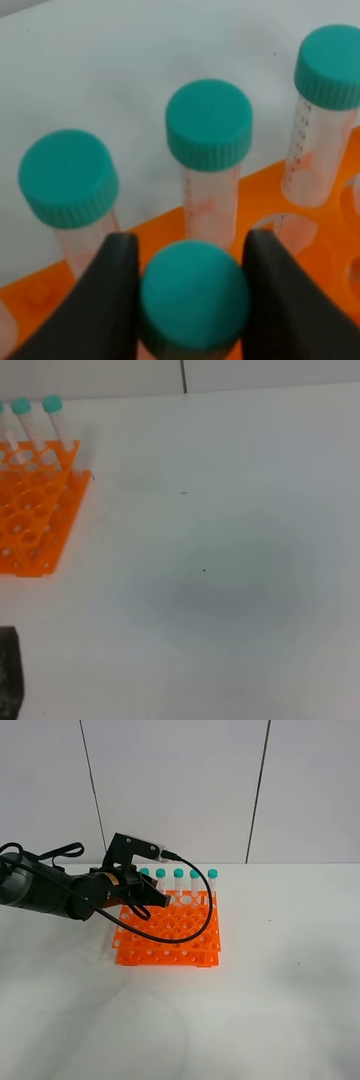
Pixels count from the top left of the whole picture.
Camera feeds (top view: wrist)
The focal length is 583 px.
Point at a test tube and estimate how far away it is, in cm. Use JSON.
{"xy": [193, 298], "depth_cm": 10.2}
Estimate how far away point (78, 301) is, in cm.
9.2
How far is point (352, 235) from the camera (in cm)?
19.9
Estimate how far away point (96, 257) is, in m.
0.108
